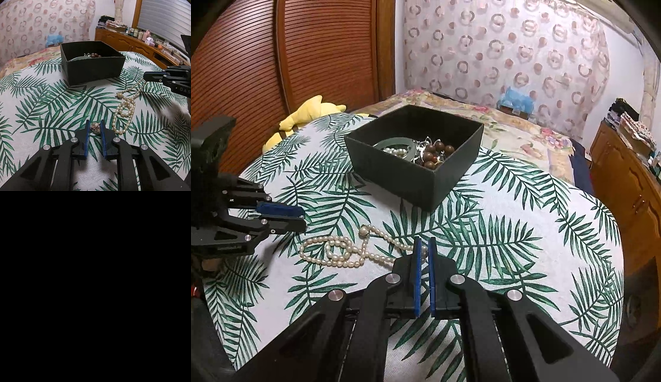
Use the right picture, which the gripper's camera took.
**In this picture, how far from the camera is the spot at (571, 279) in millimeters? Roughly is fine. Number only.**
127

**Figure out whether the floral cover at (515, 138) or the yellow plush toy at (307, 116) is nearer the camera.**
yellow plush toy

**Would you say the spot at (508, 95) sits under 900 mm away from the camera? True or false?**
false

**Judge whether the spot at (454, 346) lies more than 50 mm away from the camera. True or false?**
true

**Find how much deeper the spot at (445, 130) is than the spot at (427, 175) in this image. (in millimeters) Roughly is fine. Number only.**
100

